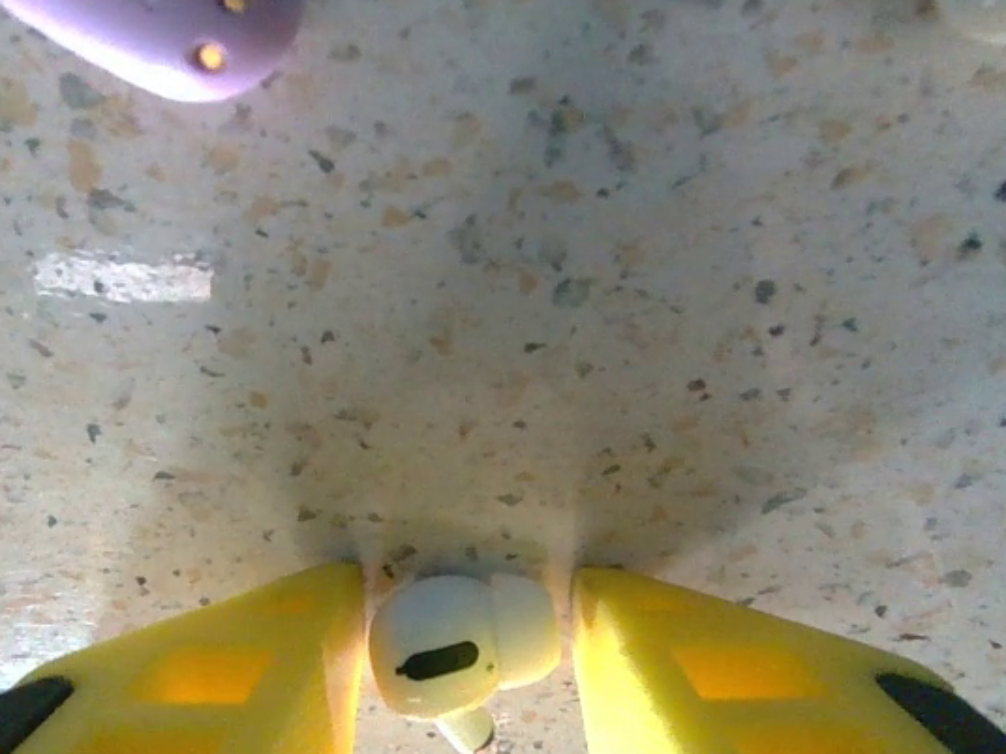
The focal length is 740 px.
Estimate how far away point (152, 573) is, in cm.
9.2
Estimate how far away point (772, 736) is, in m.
0.057
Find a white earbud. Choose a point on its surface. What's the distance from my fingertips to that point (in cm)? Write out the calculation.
Where the fingertips would meet: at (467, 601), depth ≈ 9.3 cm
White earbud: at (451, 640), depth ≈ 8.5 cm
Ahead = object depth − fingertip depth = 8.5 − 9.3 = -0.8 cm
Right of the fingertips ≈ -0.2 cm
Down from the fingertips ≈ 0.2 cm
Straight-line distance = √(ahead² + right² + down²) = √((-0.8)² + (-0.2)² + 0.2²) = 0.8 cm
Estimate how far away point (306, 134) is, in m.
0.061
